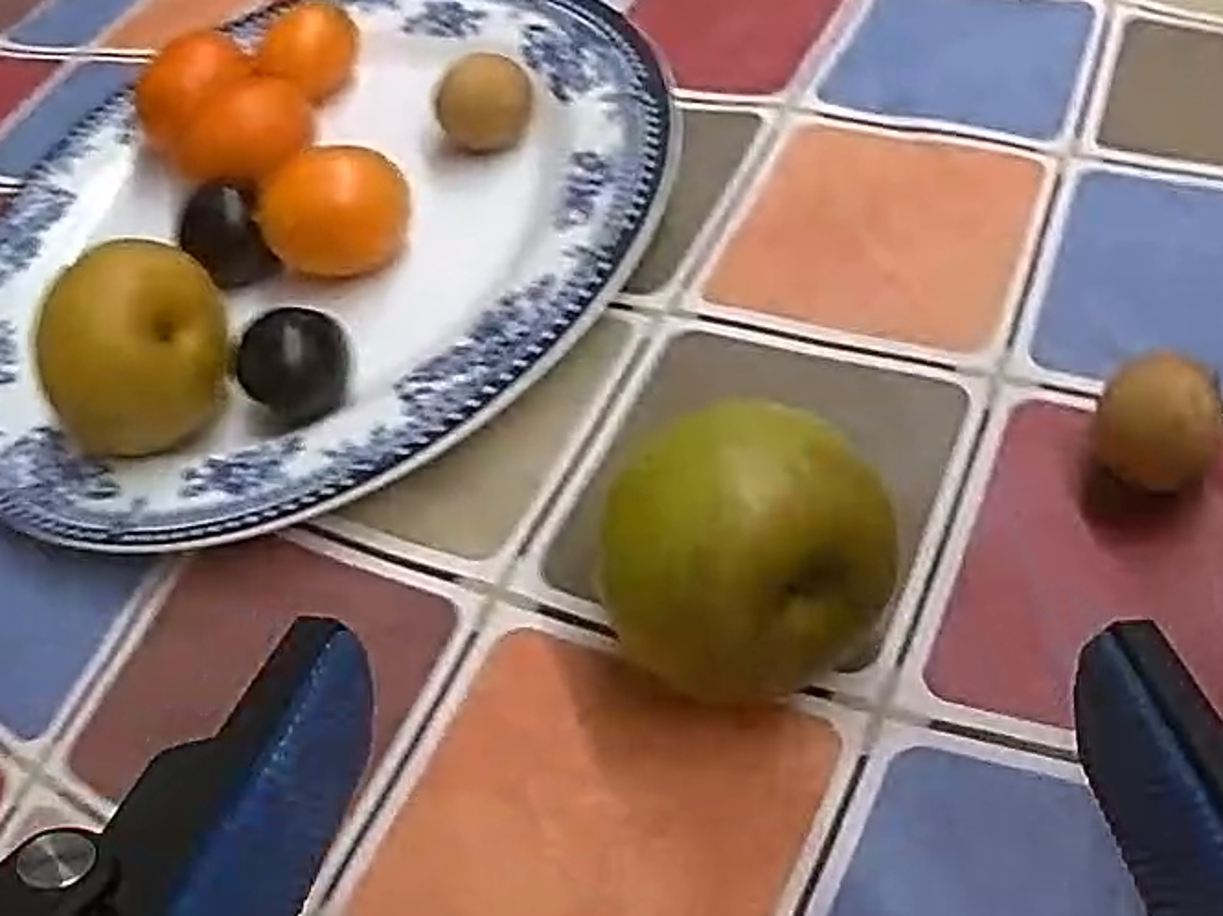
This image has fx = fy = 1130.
Between the green pear and the kiwi, the tinier object in reality is the kiwi.
The vertical direction in the picture that takes the plate seen at (618, 214) to the green pear is down.
direction to move the green pear to reach the kiwi, left or right: right
In this photo, the way the kiwi must go, left or right, to reach the plate seen at (618, 214) is left.
For the plate seen at (618, 214) versus the kiwi in the camera frame, the vertical direction is up.
